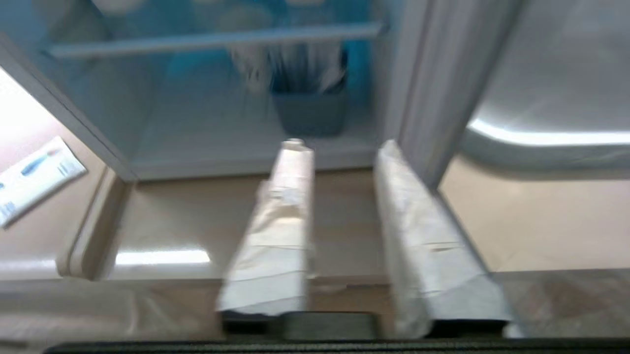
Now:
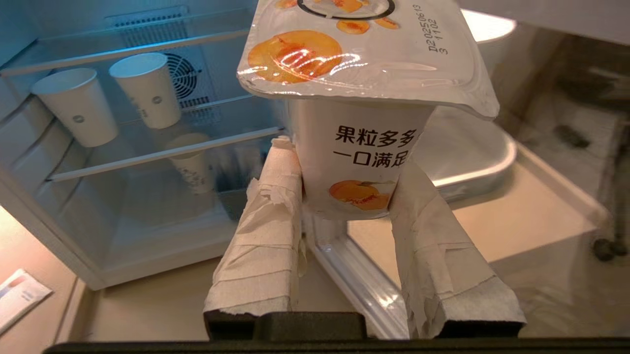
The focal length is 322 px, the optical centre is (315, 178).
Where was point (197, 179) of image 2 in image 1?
[251, 69]
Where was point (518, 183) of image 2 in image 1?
out of view
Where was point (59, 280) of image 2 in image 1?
[92, 159]
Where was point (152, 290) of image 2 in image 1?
[185, 194]
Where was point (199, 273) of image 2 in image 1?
[239, 187]
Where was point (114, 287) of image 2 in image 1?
[149, 182]
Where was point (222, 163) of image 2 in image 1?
[284, 54]
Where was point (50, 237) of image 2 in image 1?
[64, 115]
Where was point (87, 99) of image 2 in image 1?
out of view
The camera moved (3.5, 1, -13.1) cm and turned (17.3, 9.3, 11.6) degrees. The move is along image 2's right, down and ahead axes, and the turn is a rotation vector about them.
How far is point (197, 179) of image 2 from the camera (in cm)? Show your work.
Match in image 1: (251, 69)
Lens distortion: small
With the camera's turn undone = (251, 69) rotated by (-17.3, -9.3, -11.6) degrees = (188, 187)
Shift in x = 188 - 197 = -9 px, too small to triangulate
Estimated depth ≈ 55.0 cm
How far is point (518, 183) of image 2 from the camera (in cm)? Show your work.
Match in image 1: out of view, so can't triangulate
Estimated depth ≈ 61.3 cm
